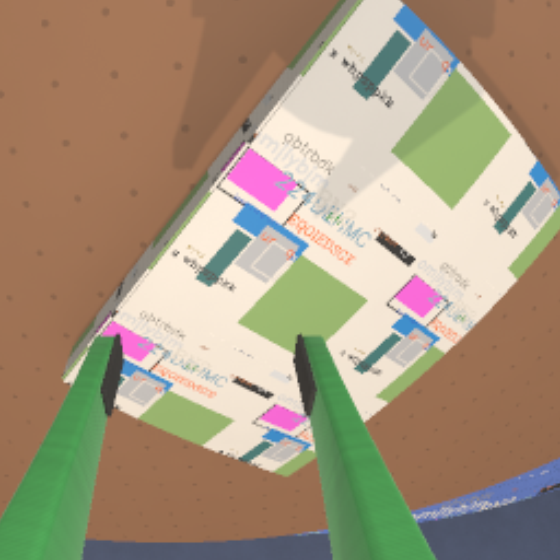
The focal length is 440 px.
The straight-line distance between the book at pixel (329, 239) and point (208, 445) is 0.11 m.
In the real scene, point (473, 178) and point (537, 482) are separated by 0.38 m, point to point.
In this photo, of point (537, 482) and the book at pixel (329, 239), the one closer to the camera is the book at pixel (329, 239).
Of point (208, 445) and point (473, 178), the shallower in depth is point (473, 178).
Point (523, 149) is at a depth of 0.14 m.
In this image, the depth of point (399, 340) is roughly 0.17 m.
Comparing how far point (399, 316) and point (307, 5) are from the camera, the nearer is point (307, 5).
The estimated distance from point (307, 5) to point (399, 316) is 0.12 m.
